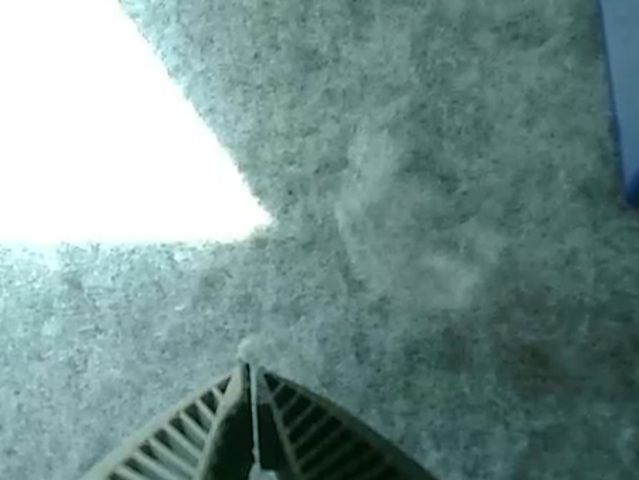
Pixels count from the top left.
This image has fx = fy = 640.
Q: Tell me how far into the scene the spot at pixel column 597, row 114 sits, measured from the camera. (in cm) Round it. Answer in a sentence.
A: I'd say 14 cm.
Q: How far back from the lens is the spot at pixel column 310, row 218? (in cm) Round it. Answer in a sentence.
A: It's roughly 15 cm from the lens.
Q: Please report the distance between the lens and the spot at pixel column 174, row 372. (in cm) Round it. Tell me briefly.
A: Estimated at 16 cm.
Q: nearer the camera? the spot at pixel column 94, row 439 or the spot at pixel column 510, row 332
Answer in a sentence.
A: The spot at pixel column 510, row 332 is closer to the camera.
